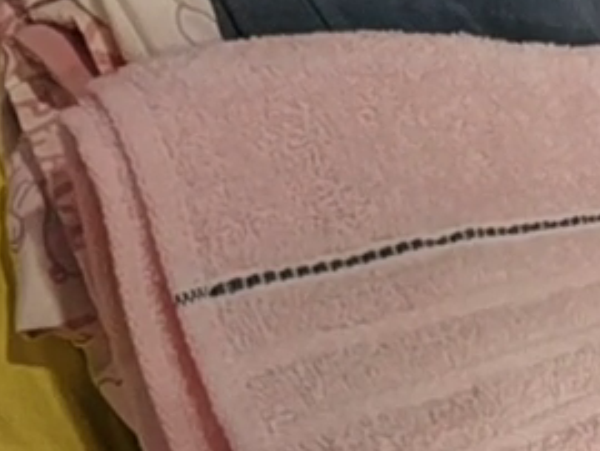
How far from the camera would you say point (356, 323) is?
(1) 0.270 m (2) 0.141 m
2
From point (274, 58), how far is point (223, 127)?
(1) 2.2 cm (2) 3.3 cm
1
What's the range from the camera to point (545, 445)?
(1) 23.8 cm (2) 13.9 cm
2
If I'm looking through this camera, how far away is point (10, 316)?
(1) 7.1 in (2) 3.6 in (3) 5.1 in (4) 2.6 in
1
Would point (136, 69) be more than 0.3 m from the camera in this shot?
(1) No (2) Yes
1
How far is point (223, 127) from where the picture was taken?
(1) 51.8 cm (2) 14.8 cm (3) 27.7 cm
2
